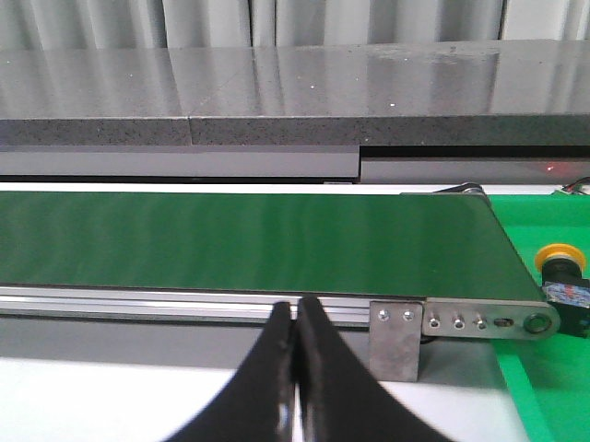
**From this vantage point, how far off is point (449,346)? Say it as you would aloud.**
Three hundred forty-eight millimetres

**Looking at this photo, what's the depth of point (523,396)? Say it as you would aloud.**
Two hundred seventy millimetres

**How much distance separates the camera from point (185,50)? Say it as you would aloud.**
One thousand fifty-seven millimetres

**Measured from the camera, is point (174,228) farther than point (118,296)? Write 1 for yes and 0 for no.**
1

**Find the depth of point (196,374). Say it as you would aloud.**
Three hundred thirty-six millimetres

